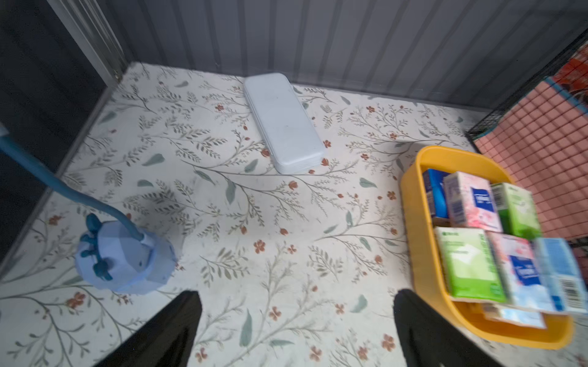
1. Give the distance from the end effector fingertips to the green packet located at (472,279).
I estimate 23.0 cm.
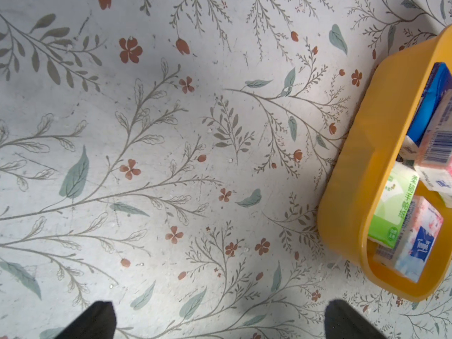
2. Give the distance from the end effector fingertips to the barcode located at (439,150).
I estimate 23.0 cm.
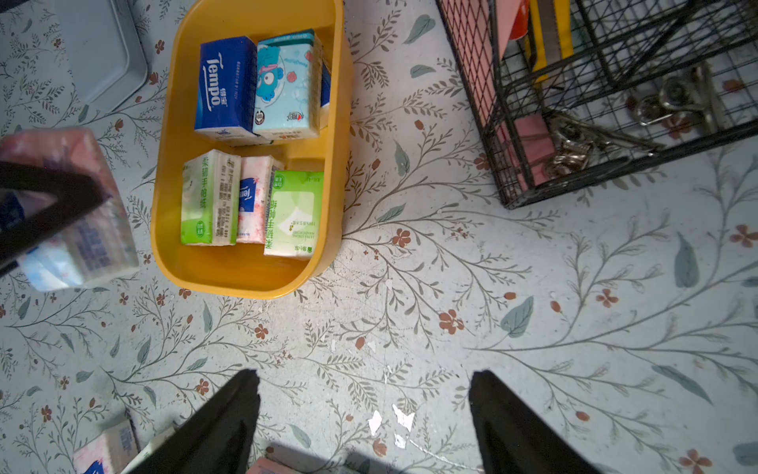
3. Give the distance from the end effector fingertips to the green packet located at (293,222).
I estimate 15.8 cm.
